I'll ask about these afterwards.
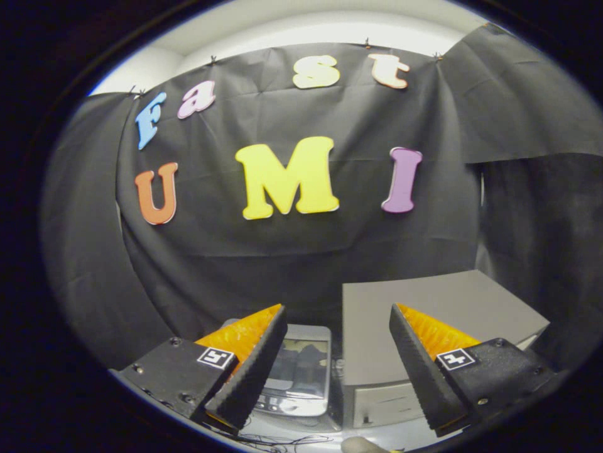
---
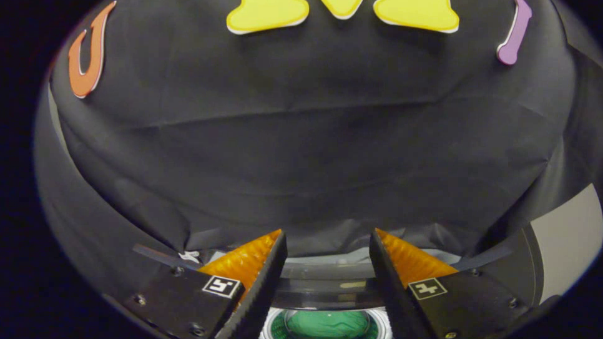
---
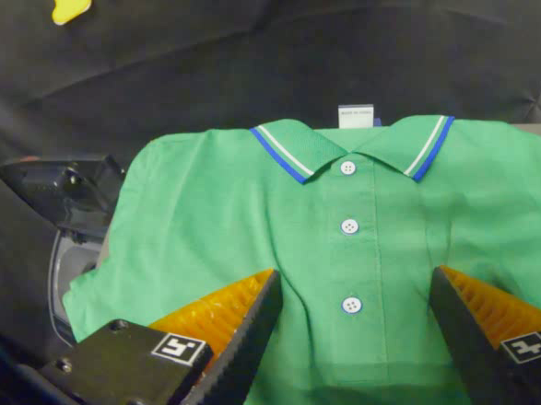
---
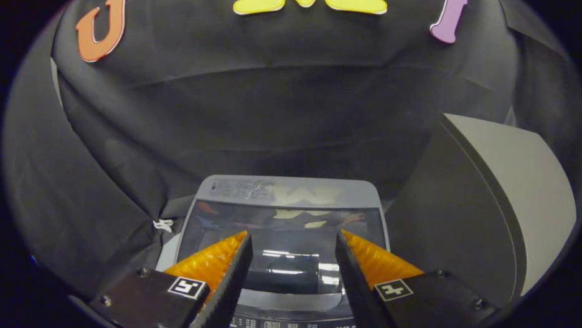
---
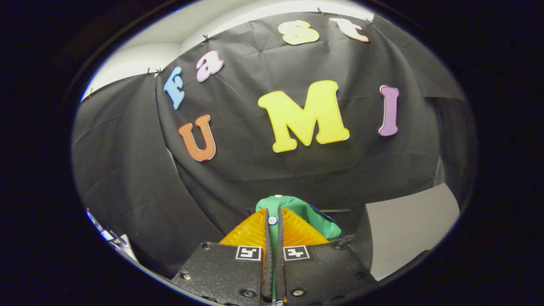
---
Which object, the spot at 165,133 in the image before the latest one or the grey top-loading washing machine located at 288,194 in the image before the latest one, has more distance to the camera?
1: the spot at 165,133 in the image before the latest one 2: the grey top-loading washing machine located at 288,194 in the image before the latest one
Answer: 1
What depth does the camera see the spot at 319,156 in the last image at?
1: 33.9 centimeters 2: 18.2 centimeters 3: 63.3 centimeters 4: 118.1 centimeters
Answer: 3
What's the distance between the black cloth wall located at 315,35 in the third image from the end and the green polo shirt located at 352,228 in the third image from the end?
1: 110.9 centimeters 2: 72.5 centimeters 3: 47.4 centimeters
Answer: 3
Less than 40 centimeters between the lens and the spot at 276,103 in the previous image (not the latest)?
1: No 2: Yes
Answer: 1
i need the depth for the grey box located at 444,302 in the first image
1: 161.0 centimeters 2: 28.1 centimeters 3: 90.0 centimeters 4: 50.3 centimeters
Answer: 2
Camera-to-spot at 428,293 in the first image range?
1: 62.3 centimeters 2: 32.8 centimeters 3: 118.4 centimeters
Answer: 2
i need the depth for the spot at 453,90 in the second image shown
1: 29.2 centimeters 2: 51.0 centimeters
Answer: 1
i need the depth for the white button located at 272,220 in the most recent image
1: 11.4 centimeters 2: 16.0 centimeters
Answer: 1
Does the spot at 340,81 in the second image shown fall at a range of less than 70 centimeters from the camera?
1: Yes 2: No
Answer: 1
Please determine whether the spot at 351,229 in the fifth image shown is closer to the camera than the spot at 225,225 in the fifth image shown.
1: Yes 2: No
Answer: 1
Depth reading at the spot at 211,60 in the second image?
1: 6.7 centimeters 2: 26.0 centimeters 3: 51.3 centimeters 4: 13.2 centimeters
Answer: 2
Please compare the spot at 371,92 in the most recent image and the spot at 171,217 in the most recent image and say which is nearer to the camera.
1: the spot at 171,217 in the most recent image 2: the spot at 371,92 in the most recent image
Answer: 2
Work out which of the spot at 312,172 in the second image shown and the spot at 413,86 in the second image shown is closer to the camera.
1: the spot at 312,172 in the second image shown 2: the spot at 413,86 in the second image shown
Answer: 2
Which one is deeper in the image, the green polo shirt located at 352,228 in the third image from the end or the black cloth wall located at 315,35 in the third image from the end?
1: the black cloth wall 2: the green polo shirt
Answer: 1
